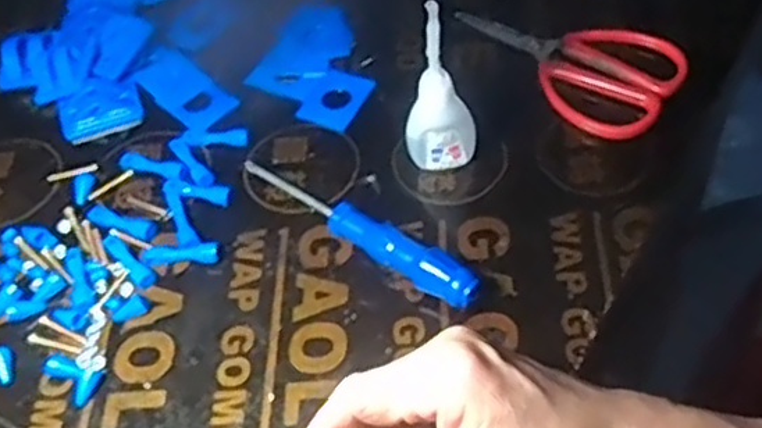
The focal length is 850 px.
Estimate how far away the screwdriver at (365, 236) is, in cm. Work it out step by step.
Edges: (248, 160), (471, 303)
True size parallel to the image plane ≈ 13.6 cm
Size in the image = √((471 − 248)² + (303 − 160)²) = 265 px
Distance = focal length × true size / size in the image = 850 × 13.6 / 265 = 43.6 cm
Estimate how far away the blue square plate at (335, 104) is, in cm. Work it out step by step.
Edges: (351, 73), (317, 126)
True size parallel to the image plane ≈ 3.7 cm
Size in the image = √((351 − 317)² + (126 − 73)²) = 63 px
Distance = focal length × true size / size in the image = 850 × 3.7 / 63 = 49.9 cm
